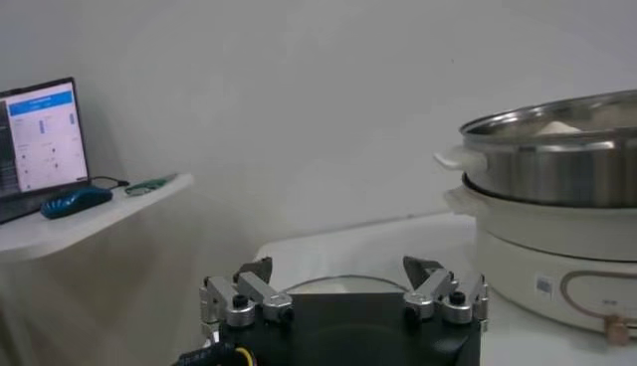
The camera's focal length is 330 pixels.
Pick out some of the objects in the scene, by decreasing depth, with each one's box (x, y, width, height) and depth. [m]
- laptop: [0, 78, 90, 146]; 0.703 m
- blue computer mouse: [41, 186, 71, 33]; 0.482 m
- white electric cooker: [445, 186, 192, 157]; 0.331 m
- stainless steel steamer pot: [435, 91, 202, 117]; 0.294 m

